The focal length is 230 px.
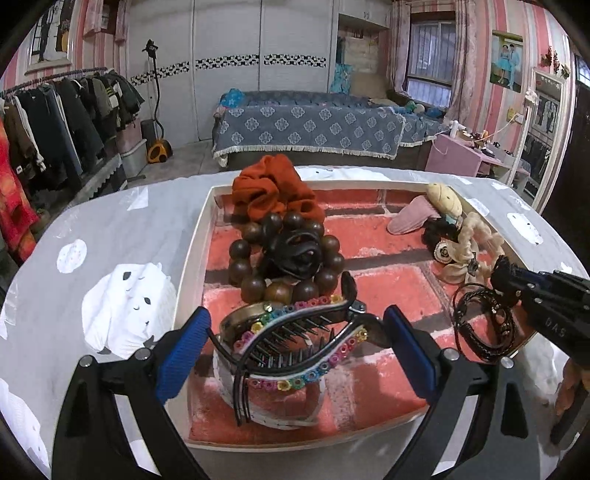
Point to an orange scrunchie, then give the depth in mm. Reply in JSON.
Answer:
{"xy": [273, 188], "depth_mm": 200}

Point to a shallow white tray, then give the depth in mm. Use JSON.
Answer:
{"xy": [195, 258], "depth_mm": 171}

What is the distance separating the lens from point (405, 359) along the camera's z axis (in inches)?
3.04

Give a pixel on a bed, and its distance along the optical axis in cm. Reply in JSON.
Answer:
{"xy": [313, 125], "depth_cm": 130.8}

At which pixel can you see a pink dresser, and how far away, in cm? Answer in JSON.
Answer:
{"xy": [461, 155], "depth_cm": 131.5}

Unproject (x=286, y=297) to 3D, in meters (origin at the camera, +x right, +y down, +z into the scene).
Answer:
(-0.006, 0.039, 0.157)

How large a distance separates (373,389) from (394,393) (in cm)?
1.5

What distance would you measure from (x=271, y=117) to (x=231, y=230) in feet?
4.018

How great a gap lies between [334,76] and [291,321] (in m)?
3.704

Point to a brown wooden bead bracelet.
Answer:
(254,284)

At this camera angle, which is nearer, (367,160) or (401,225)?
(401,225)

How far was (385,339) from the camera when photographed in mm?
100

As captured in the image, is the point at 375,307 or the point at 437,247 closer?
the point at 375,307

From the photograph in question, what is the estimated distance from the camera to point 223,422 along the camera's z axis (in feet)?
0.323

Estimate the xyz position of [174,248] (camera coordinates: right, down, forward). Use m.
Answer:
(-0.122, 0.006, 0.205)

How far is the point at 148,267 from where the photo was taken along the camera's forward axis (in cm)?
18.1

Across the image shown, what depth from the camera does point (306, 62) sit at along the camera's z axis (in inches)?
99.33

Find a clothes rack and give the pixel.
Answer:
(55,122)

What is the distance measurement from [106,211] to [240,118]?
44.67 inches

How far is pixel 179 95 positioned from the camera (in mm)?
2384

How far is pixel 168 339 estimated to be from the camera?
0.248 ft

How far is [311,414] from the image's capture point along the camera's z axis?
0.106m

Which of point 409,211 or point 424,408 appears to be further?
point 409,211
